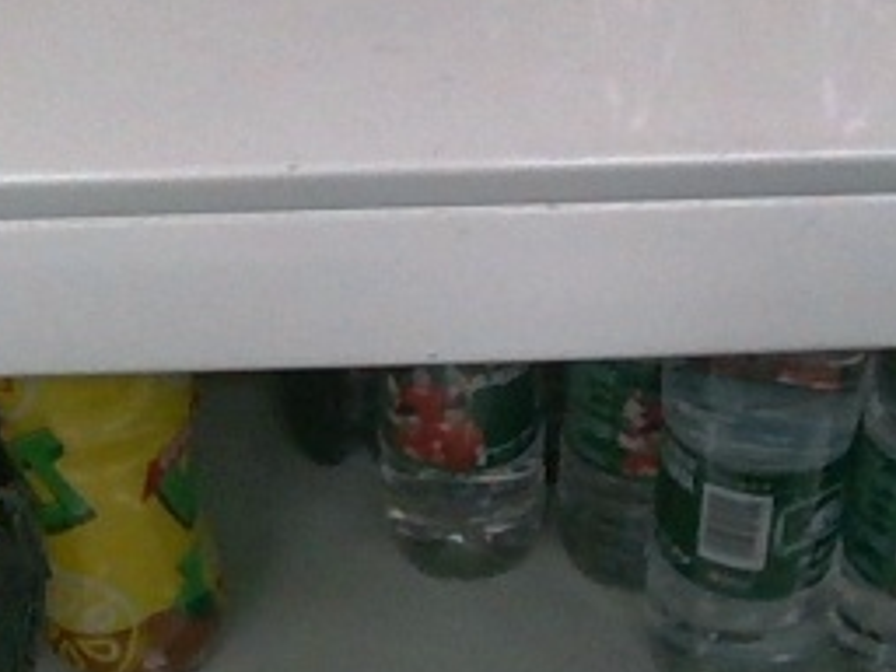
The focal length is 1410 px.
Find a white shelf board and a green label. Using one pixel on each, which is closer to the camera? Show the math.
White shelf board: pixel (176, 50), depth ≈ 28.6 cm
Green label: pixel (743, 530), depth ≈ 45.2 cm
Comparison: 28.6 < 45.2
Closer to the camera: white shelf board
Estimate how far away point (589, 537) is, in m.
0.547
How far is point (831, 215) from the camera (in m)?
0.243
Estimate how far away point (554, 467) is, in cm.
57.7
